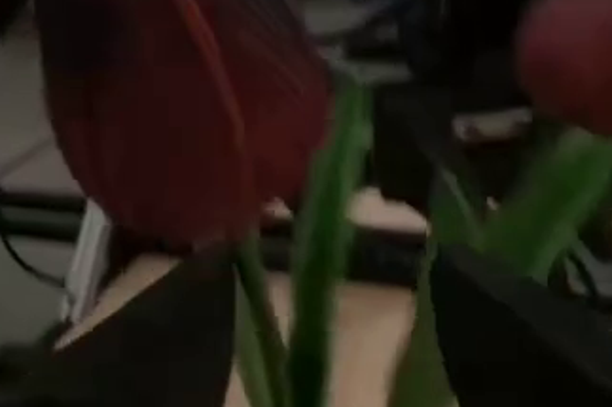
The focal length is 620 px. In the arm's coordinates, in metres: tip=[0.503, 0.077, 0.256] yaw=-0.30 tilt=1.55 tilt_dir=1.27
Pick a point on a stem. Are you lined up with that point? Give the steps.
Stem: pixel (279, 366)
Spot straight below the gripper: below the picture
Gap right in the picture: about -0.012 m
Gap up in the picture: about 0.013 m
Picture right, in the arm's axes = (cos(yaw), sin(yaw)) = (cos(-0.30), sin(-0.30)) = (0.955, -0.296)
Picture up, in the arm's axes = (-sin(yaw), cos(yaw)) = (0.296, 0.955)
Move = gap right * picture right + gap up * picture up = -0.012 * (0.955, -0.296) + 0.013 * (0.296, 0.955) = (-0.008, 0.016) m
New position = tip + move = (0.503, 0.077) + (-0.008, 0.016) = (0.495, 0.093) m
Distance to move = sqrt((-0.008)^2 + 0.016^2) = 0.018 m
Lined up (within 0.02 m)? 0.018 < 0.02, so yes
